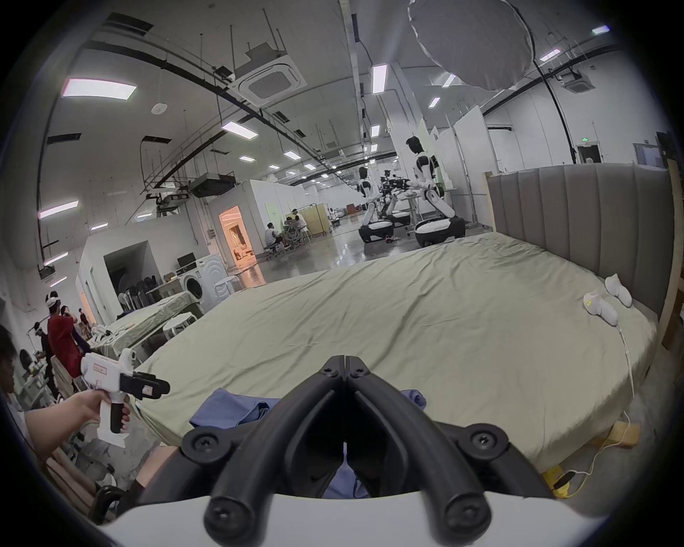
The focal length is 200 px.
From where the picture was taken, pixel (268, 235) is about 666.6 centimeters away.
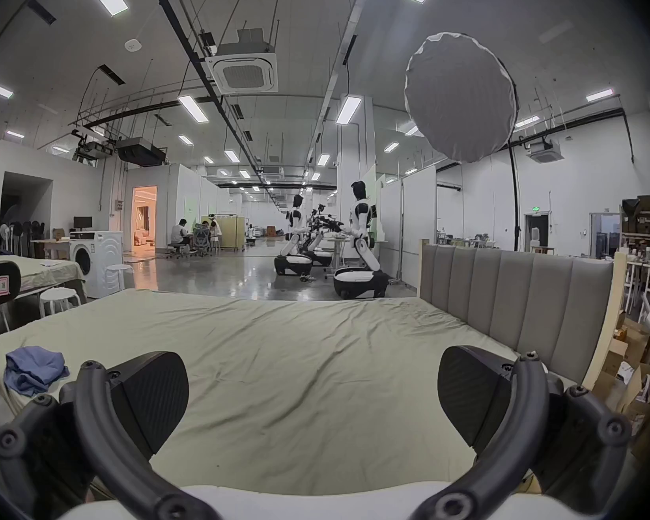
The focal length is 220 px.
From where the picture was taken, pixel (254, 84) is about 279.7 centimeters away.
